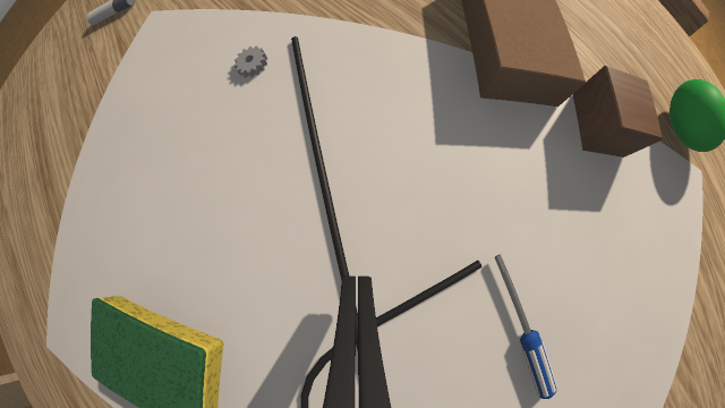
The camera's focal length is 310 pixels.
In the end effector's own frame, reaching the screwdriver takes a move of 103mm right, 42mm down and 19mm back.
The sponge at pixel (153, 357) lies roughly 133mm from the fingertips.
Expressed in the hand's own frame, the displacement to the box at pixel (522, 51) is 100mm right, 116mm up and 54mm forward.
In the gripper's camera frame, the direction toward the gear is up.
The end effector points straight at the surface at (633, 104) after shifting 179mm right and 97mm up.
